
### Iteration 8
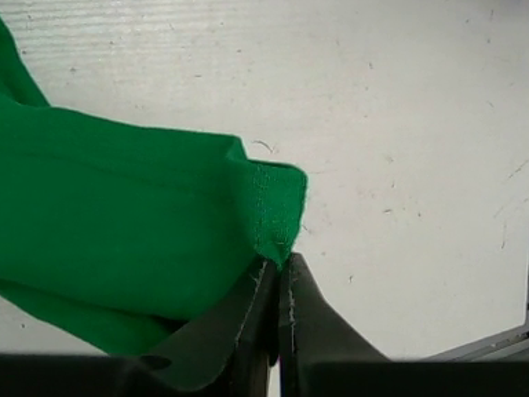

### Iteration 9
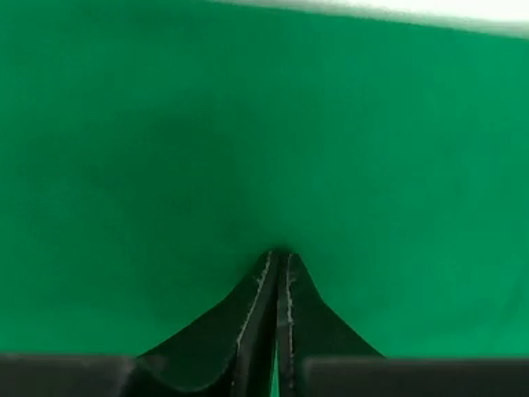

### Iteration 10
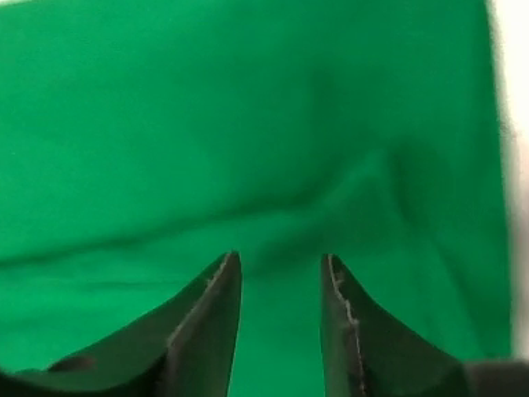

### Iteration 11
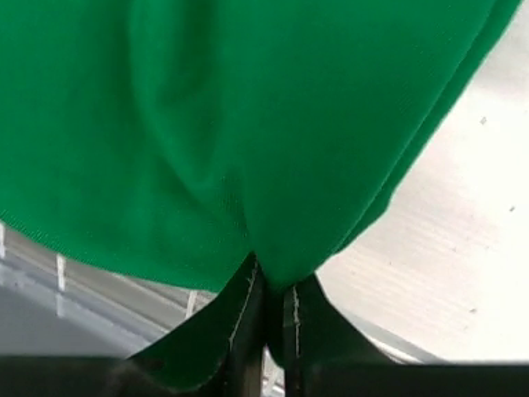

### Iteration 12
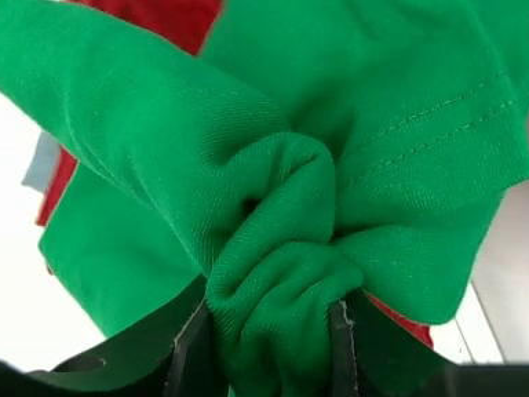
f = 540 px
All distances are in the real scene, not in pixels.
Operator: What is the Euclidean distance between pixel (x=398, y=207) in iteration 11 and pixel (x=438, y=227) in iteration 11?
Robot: 2.1 cm
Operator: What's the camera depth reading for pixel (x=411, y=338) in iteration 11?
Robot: 29.1 cm
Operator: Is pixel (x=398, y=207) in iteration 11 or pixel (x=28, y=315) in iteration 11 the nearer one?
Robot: Pixel (x=398, y=207) in iteration 11
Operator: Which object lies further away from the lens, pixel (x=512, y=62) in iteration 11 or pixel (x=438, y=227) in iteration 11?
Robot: Pixel (x=438, y=227) in iteration 11
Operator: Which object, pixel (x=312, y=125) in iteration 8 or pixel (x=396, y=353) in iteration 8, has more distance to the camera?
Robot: Pixel (x=396, y=353) in iteration 8
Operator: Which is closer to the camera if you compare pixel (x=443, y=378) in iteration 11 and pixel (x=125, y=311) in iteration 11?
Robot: Pixel (x=443, y=378) in iteration 11
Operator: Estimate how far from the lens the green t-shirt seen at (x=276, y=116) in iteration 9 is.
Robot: 13.6 cm
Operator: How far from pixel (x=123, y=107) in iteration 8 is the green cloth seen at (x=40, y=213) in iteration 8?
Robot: 11.9 cm
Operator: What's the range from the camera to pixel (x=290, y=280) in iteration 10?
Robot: 18.7 cm
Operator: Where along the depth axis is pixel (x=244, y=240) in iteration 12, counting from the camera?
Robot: 10.7 cm
